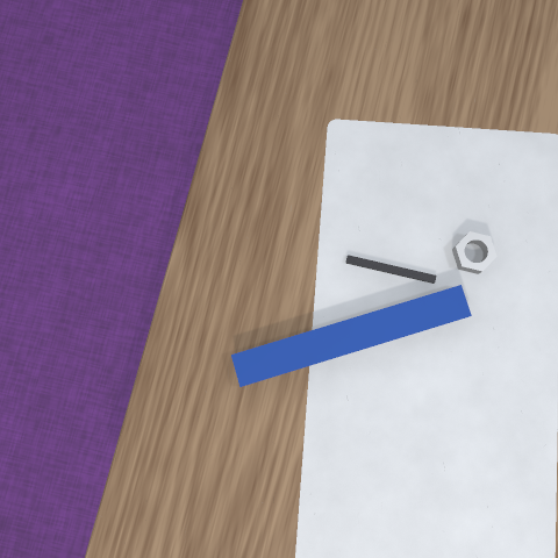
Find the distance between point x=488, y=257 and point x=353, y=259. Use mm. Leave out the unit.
141
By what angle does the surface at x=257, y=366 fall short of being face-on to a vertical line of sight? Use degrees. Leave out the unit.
0
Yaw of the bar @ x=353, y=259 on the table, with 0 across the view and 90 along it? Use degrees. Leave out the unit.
14
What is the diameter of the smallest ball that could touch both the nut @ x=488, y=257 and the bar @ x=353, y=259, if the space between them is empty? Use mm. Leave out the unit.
25
